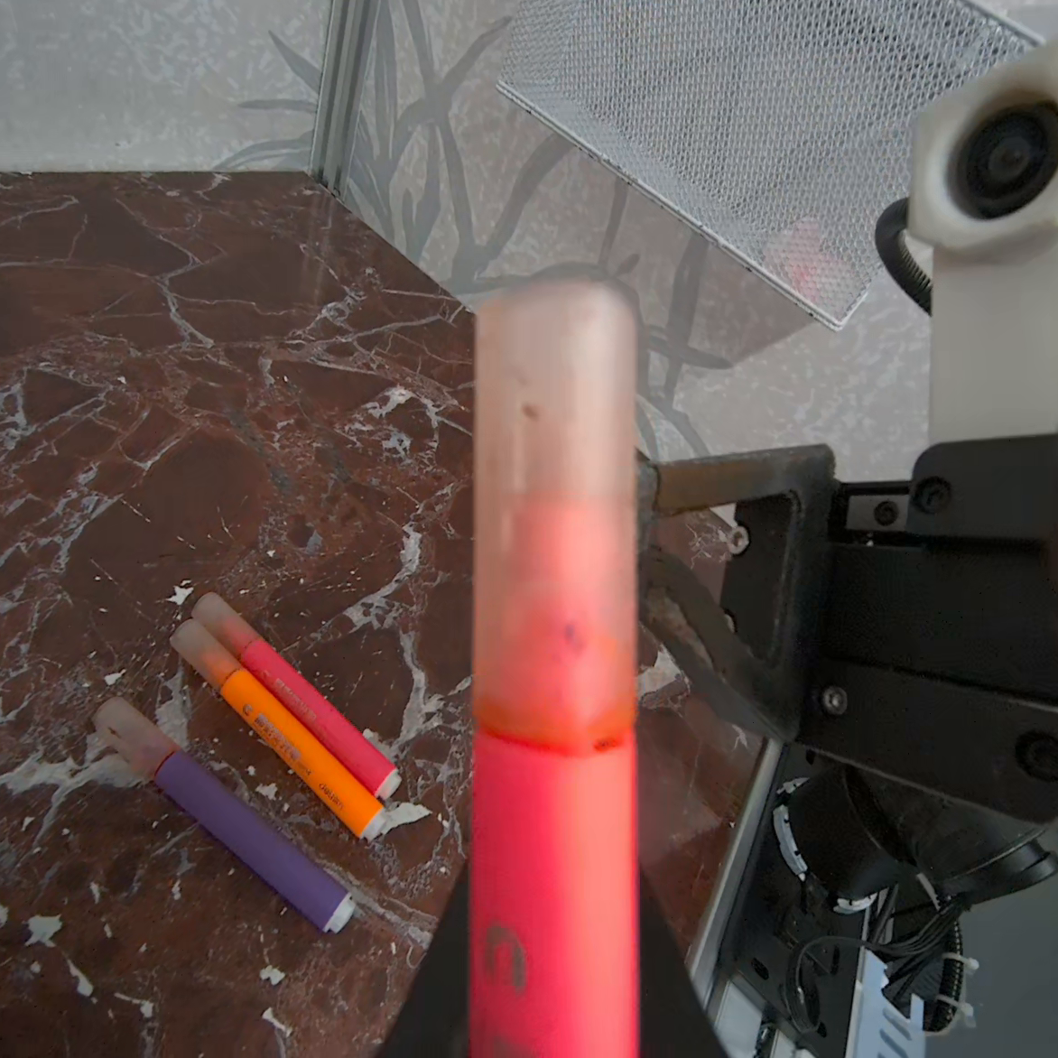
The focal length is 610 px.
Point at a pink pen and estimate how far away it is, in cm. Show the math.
Position in the image: (369, 766)
Opposite edges: (200, 598), (393, 790)
Size in the image = √((393 − 200)² + (790 − 598)²) = 272 px
True size ≈ 13.4 cm
Distance = focal length × true size / size in the image = 610 × 13.4 / 272 = 30.1 cm
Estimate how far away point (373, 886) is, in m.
0.271
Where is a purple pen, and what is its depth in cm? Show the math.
Position in the image: (134, 736)
Opposite edges: (99, 707), (346, 921)
Size in the image = √((346 − 99)² + (921 − 707)²) = 327 px
True size ≈ 13.5 cm
Distance = focal length × true size / size in the image = 610 × 13.5 / 327 = 25.2 cm
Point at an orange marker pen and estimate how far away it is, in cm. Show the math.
Position in the image: (200, 649)
Opposite edges: (178, 627), (380, 831)
Size in the image = √((380 − 178)² + (831 − 627)²) = 287 px
True size ≈ 13.5 cm
Distance = focal length × true size / size in the image = 610 × 13.5 / 287 = 28.7 cm
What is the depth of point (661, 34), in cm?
52.7
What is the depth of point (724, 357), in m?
0.610
